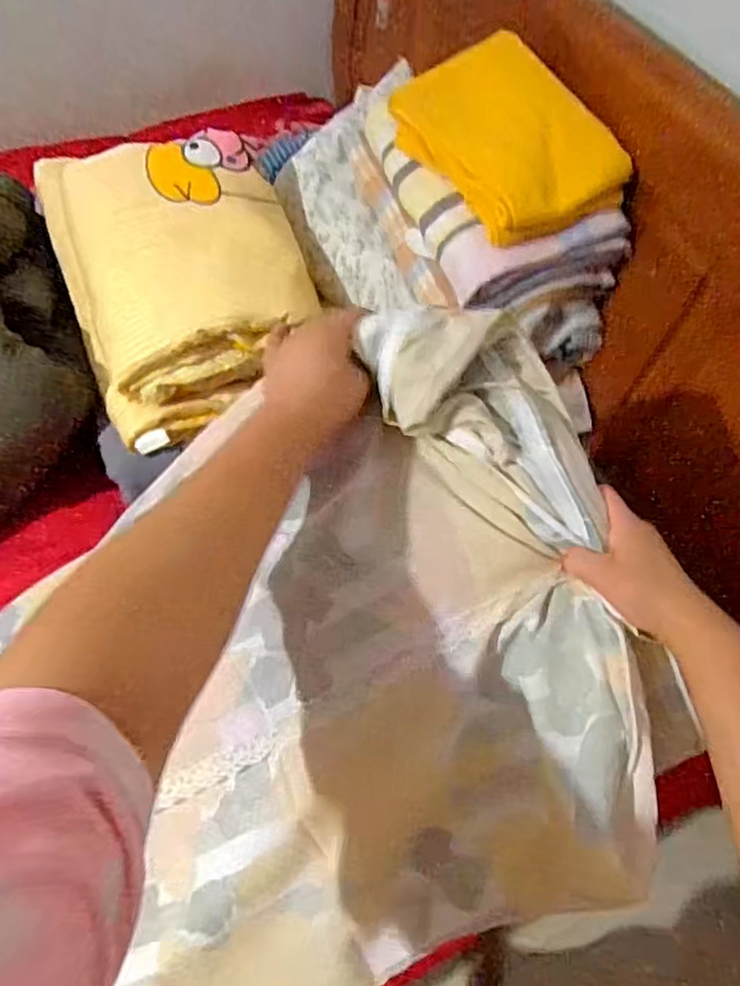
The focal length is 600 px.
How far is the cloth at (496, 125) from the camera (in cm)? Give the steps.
Edges: (434, 67), (582, 217)
Physical span ≈ 27.3 cm
Span in pixels = √((582 - 434)² + (217 - 67)²) = 211 px
Depth = focal length × physical span / span in pixels = 600 × 27.3 / 211 = 77.6 cm
